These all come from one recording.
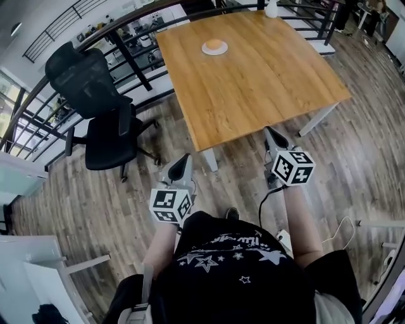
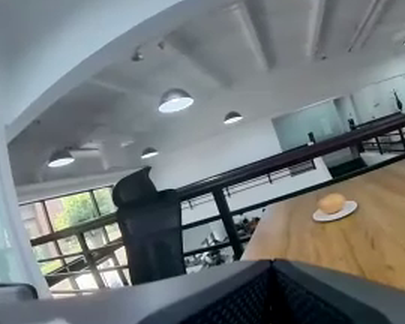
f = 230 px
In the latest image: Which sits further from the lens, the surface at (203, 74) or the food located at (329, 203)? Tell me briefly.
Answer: the surface at (203, 74)
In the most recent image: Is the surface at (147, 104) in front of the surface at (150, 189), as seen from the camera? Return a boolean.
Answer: false
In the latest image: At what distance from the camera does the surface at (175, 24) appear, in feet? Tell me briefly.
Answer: Roughly 5.2 feet from the viewpoint.
